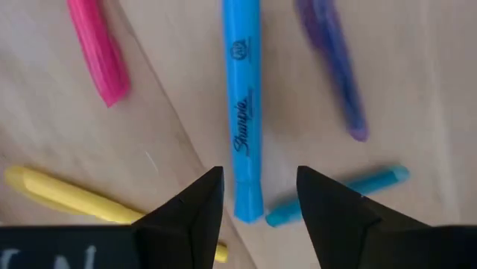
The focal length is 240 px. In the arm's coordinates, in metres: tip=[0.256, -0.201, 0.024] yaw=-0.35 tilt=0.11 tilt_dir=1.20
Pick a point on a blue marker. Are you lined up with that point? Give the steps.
Blue marker: at (247, 190)
Where the gripper would land: (259, 163)
Gap right in the picture ≈ -0.006 m
Gap up in the picture ≈ -0.016 m
Picture right, in the arm's axes = (cos(yaw), sin(yaw)) = (cos(-0.35), sin(-0.35)) = (0.939, -0.343)
Picture up, in the arm's axes = (-sin(yaw), cos(yaw)) = (0.343, 0.939)
Move = gap right · picture right + gap up · picture up = -0.006 · (0.939, -0.343) + (-0.016) · (0.343, 0.939) = (-0.011, -0.013) m
Goal = tip + move = (0.256, -0.201) + (-0.011, -0.013) = (0.245, -0.214) m
Distance to move = √((-0.011)² + (-0.013)²) = 0.017 m
Lined up (within 0.02 m)? 0.017 < 0.02, so yes
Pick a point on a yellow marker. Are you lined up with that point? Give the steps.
Yellow marker: at (50, 191)
Where the gripper would land: (259, 163)
Gap right in the picture ≈ -0.122 m
Gap up in the picture ≈ -0.020 m
Picture right, in the arm's axes = (cos(yaw), sin(yaw)) = (cos(-0.35), sin(-0.35)) = (0.939, -0.343)
Picture up, in the arm's axes = (-sin(yaw), cos(yaw)) = (0.343, 0.939)
Move = gap right · picture right + gap up · picture up = -0.122 · (0.939, -0.343) + (-0.020) · (0.343, 0.939) = (-0.121, 0.023) m
Goal = tip + move = (0.256, -0.201) + (-0.121, 0.023) = (0.135, -0.178) m
Distance to move = √((-0.121)² + 0.023²) = 0.123 m
Lined up (within 0.02 m)? 0.123 ≥ 0.02, so no
